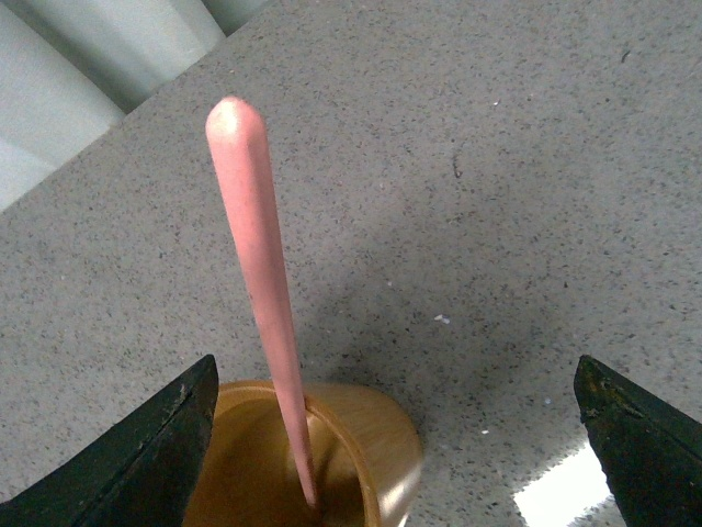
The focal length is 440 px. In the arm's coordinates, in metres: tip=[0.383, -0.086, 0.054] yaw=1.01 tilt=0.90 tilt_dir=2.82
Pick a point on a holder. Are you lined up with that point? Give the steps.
Holder: pixel (362, 450)
Spot straight below the gripper: (443, 399)
Error right in the picture: about -0.013 m
Error up in the picture: about -0.020 m
Picture right, in the arm's axes = (cos(yaw), sin(yaw)) = (cos(1.01), sin(1.01)) = (0.532, 0.847)
Picture up, in the arm's axes = (-sin(yaw), cos(yaw)) = (-0.847, 0.532)
Move = error right * picture right + error up * picture up = -0.013 * (0.532, 0.847) + (-0.020) * (-0.847, 0.532) = (0.010, -0.022) m
Target = tip + move = (0.383, -0.086) + (0.010, -0.022) = (0.393, -0.108) m
Distance to move = sqrt(0.010^2 + (-0.022)^2) = 0.024 m
Lined up (within 0.02 m)? 0.024 >= 0.02, so no
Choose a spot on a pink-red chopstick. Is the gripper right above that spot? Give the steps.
Pink-red chopstick: pixel (260, 267)
Spot straight below the gripper: (443, 399)
Error right in the picture: about -0.012 m
Error up in the picture: about 0.012 m
Picture right, in the arm's axes = (cos(yaw), sin(yaw)) = (cos(1.01), sin(1.01)) = (0.532, 0.847)
Picture up, in the arm's axes = (-sin(yaw), cos(yaw)) = (-0.847, 0.532)
Move = error right * picture right + error up * picture up = -0.012 * (0.532, 0.847) + 0.012 * (-0.847, 0.532) = (-0.017, -0.004) m
Target = tip + move = (0.383, -0.086) + (-0.017, -0.004) = (0.366, -0.090) m
Distance to move = sqrt((-0.017)^2 + (-0.004)^2) = 0.017 m
Lined up (within 0.02 m)? 0.017 < 0.02, so yes
